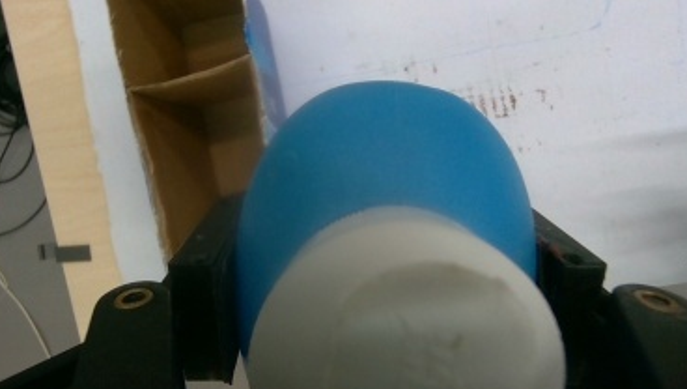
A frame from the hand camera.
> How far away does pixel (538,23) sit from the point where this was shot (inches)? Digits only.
18
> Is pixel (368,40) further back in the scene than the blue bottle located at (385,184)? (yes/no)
yes
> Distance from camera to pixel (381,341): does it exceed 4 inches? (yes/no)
no
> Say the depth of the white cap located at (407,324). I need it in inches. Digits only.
2
